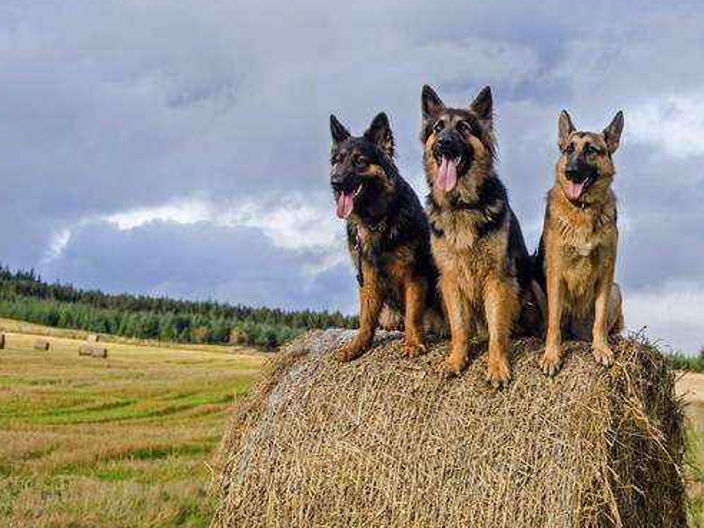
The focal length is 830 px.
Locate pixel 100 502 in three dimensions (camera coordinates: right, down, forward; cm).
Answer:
(-245, 234, 825)

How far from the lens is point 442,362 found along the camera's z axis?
533 cm

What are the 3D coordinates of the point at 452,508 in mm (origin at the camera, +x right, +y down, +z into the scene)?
(597, 1446, 4880)

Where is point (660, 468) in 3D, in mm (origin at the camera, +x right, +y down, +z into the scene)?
(2132, 1415, 5637)

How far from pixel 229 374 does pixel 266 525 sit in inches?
1233

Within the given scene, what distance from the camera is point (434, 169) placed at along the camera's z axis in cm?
494

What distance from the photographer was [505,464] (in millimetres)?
4849

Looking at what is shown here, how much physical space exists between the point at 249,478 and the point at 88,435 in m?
10.6

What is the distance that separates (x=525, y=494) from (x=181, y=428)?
15.1 meters

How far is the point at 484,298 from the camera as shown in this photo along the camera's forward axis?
5046mm

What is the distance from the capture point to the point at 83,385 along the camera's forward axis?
26773 millimetres

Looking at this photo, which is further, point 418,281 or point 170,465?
point 170,465

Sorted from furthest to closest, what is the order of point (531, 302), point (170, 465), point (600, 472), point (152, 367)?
point (152, 367)
point (170, 465)
point (531, 302)
point (600, 472)

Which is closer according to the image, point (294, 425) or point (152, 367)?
point (294, 425)

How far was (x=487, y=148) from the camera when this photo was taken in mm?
4987

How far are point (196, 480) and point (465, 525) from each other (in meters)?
6.22

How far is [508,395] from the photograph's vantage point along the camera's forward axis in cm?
501

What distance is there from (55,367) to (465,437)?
99.1ft

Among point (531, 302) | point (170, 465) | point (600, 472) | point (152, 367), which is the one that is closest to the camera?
point (600, 472)

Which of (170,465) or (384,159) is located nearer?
(384,159)

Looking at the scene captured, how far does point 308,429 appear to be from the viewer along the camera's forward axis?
5.50 metres

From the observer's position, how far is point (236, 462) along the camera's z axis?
5.75 meters

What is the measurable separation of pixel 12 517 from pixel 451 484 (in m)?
4.40
